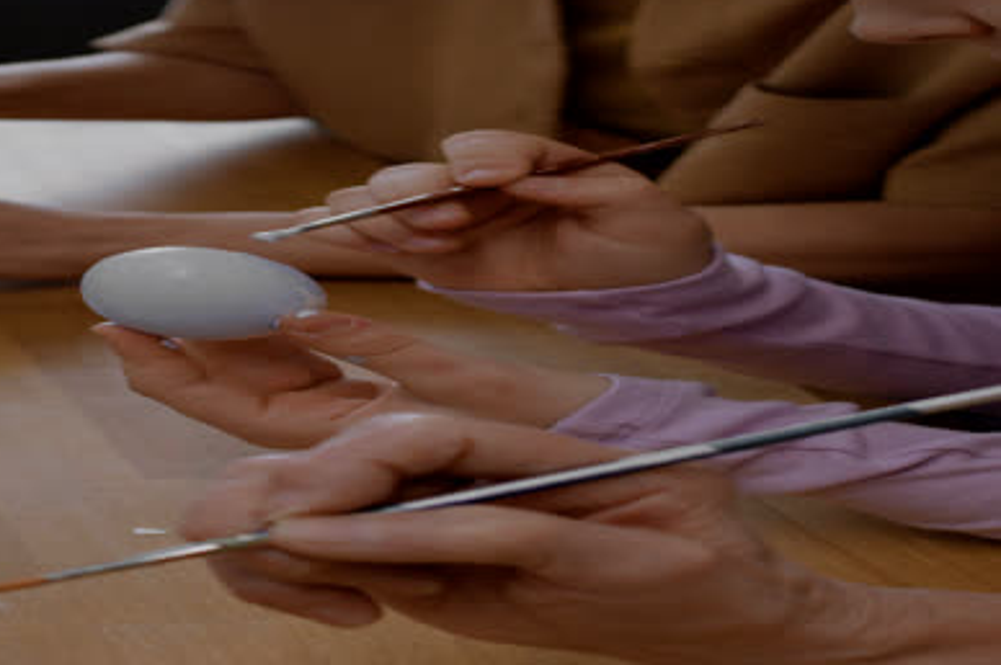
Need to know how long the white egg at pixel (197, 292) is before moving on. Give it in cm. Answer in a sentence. In the real world, the longest dimension of the white egg at pixel (197, 292) is about 5.7 centimetres.
